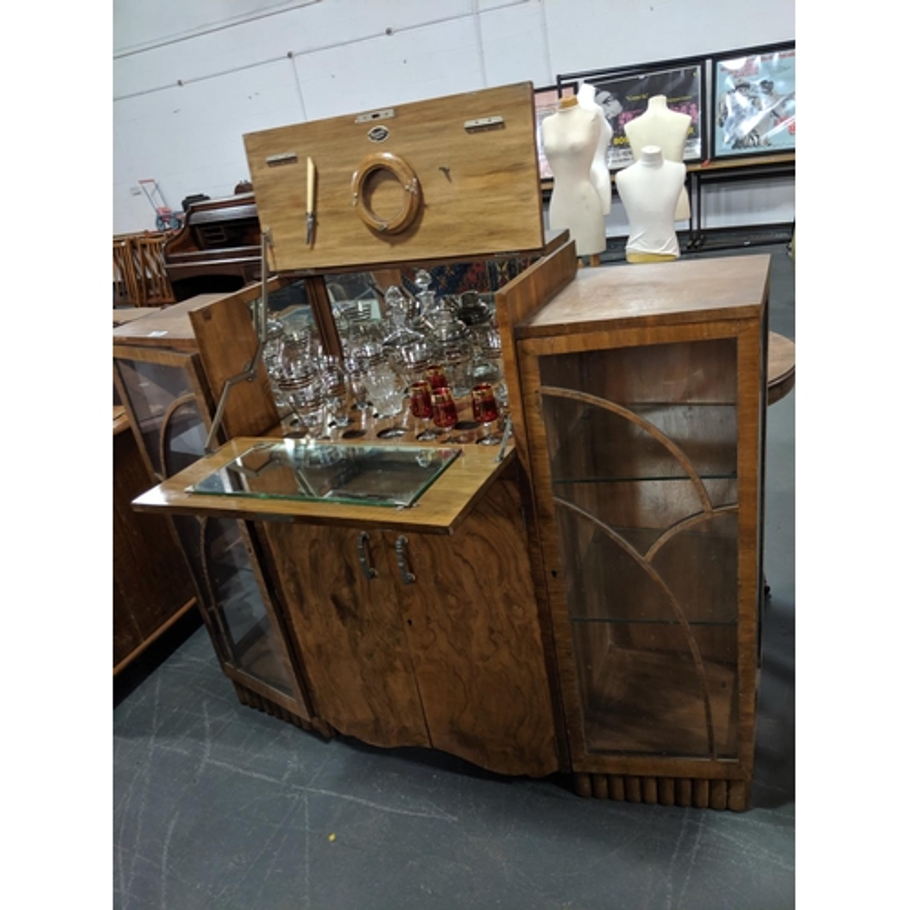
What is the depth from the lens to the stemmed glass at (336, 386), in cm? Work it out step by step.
Edge pixels: (329, 355), (342, 427)
Physical size across the view ≈ 18.5 cm
Size in the image = √((342 − 329)² + (427 − 355)²) = 73 px
Focal length ≈ 680 px
Distance = focal length × physical size / size in the image = 680 × 18.5 / 73 = 172.3 cm
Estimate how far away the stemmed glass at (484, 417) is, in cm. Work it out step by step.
Edge pixels: (481, 383), (491, 444)
Physical size across the view ≈ 13.5 cm
Size in the image = √((491 − 481)² + (444 − 383)²) = 62 px
Distance = focal length × physical size / size in the image = 680 × 13.5 / 62 = 148.1 cm
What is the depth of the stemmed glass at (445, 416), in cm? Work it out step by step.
Edge pixels: (442, 387), (445, 439)
Physical size across the view ≈ 11.6 cm
Size in the image = √((445 − 442)² + (439 − 387)²) = 52 px
Distance = focal length × physical size / size in the image = 680 × 11.6 / 52 = 151.7 cm
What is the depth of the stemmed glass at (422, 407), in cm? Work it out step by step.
Edge pixels: (416, 381), (428, 440)
Physical size across the view ≈ 13.7 cm
Size in the image = √((428 − 416)² + (440 − 381)²) = 60 px
Distance = focal length × physical size / size in the image = 680 × 13.7 / 60 = 155.3 cm
